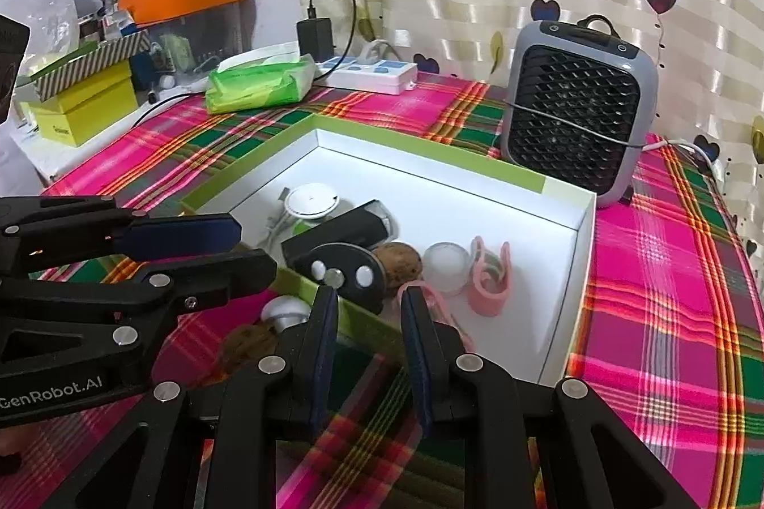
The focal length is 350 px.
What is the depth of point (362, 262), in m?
0.169
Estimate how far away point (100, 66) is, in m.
0.396
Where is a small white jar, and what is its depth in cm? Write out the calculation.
Position in the image: (445, 267)
Edges: (422, 262), (467, 272)
Span in the image = √((467 − 422)² + (272 − 262)²) = 46 px
Physical span ≈ 2.5 cm
Distance = focal length × physical span ÷ span in the image = 350 × 2.5 ÷ 46 = 19.0 cm
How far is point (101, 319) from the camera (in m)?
0.075
